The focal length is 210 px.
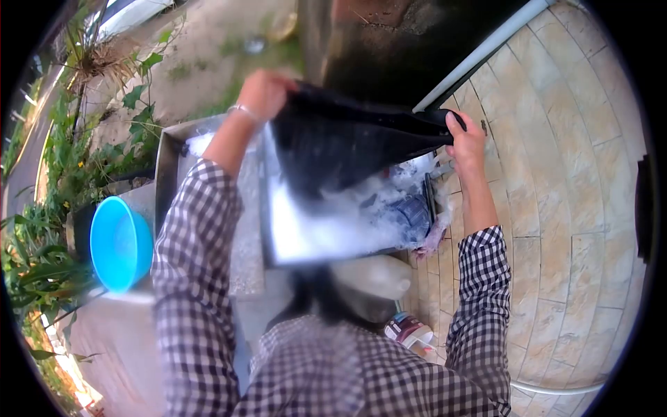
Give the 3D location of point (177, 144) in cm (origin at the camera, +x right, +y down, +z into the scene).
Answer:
(-55.6, -24.1, 63.9)

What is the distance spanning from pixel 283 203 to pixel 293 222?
0.062 m

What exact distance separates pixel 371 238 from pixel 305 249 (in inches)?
7.64

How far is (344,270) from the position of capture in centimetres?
99.6

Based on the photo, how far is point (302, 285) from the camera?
116.5 centimetres

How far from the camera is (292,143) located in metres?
0.405

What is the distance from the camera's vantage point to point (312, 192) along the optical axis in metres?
0.620

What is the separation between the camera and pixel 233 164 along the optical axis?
0.245 meters

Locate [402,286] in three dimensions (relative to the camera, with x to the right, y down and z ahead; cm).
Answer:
(34.2, 34.9, 86.2)

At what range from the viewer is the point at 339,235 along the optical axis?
0.610 metres

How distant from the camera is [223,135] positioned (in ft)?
0.769

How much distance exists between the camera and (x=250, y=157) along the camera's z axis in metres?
0.685

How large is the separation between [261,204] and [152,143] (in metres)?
1.666

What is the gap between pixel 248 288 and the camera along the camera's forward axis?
502mm

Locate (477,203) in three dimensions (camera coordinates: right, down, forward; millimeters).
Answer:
(244, -8, 281)

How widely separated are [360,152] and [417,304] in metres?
0.786
